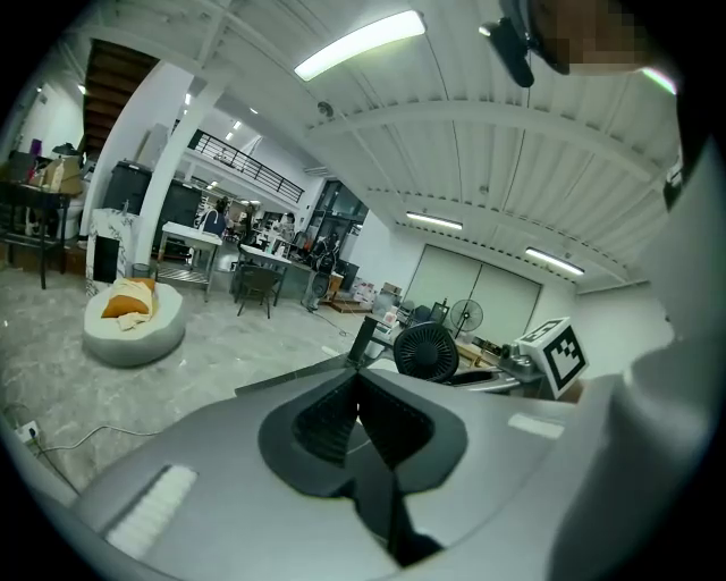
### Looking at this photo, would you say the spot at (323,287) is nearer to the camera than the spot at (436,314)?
yes

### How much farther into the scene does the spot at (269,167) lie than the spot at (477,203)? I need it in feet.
The spot at (269,167) is 12.8 ft farther back.

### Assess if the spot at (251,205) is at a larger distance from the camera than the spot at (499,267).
no

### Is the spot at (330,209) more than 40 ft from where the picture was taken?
no

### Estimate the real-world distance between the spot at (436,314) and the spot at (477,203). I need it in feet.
Estimated: 9.0 ft.

